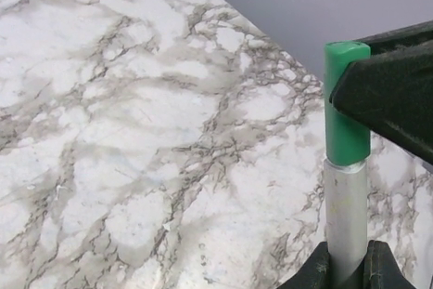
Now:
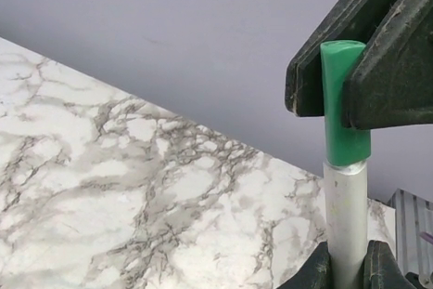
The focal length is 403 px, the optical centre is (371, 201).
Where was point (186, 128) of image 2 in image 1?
[271, 51]
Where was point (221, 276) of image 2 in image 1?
[271, 204]
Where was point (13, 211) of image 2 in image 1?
[98, 83]
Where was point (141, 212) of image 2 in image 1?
[211, 119]
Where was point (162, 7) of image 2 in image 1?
out of view
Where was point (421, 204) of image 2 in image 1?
out of view
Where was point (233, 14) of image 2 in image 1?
out of view
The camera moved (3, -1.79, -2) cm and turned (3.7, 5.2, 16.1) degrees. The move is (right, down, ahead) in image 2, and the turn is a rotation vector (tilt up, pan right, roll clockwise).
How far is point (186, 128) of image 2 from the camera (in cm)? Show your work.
Match in image 1: (271, 51)
Lens distortion: small
With the camera's turn undone = (271, 51) rotated by (-3.7, -5.2, -16.1) degrees = (199, 114)
Shift in y = 114 - 128 = -14 px
Pixels from centre = 114 - 201 = -87 px
Depth = (focal length · move down - pixels from centre · move ahead) / shift = (403 · (-1.79) - (-87) · (-2)) / (-14) = (-721.37 - 174) / (-14) = -895.37 / (-14) = 64.0 cm
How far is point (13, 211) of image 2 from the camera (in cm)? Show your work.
Match in image 1: (98, 83)
Lens distortion: too large to triangulate
Depth ≈ 41.4 cm
